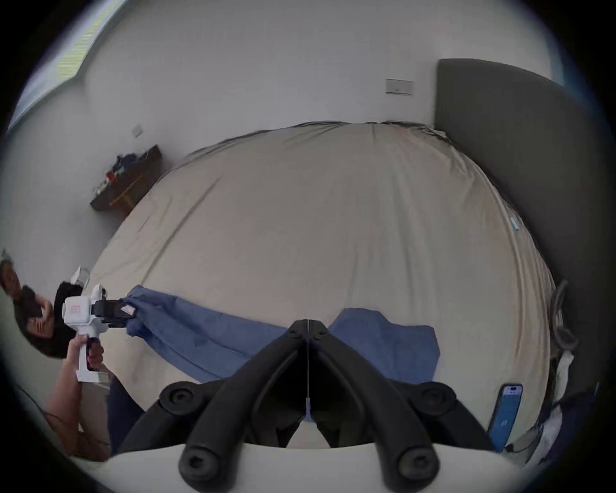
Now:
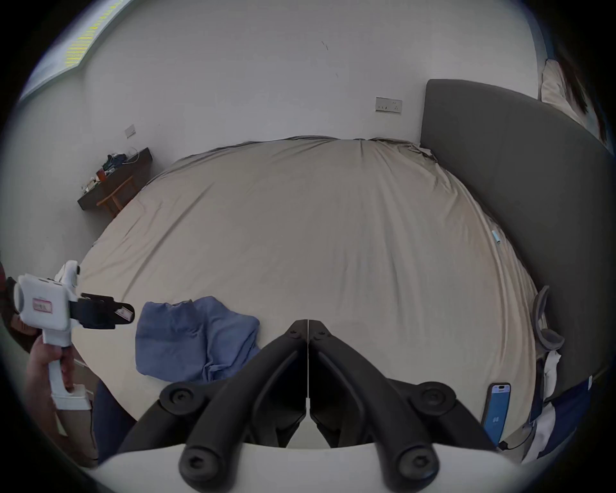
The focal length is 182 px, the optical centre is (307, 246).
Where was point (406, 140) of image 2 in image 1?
[420, 122]
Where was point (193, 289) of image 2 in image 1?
[203, 283]
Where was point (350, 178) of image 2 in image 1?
[362, 163]
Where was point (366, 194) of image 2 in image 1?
[379, 179]
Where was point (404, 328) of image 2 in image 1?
[417, 323]
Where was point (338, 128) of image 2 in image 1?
[348, 112]
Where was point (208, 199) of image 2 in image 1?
[218, 192]
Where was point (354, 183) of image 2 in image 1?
[366, 168]
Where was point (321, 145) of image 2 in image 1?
[332, 130]
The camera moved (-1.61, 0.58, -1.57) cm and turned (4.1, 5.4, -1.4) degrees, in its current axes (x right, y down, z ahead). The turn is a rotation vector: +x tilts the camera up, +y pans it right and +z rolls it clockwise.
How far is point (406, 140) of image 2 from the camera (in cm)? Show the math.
Match in image 1: (420, 122)
Lens distortion: too large to triangulate
Depth: about 102.6 cm
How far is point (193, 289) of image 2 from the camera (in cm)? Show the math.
Match in image 1: (203, 283)
Lens distortion: too large to triangulate
Depth: about 36.8 cm
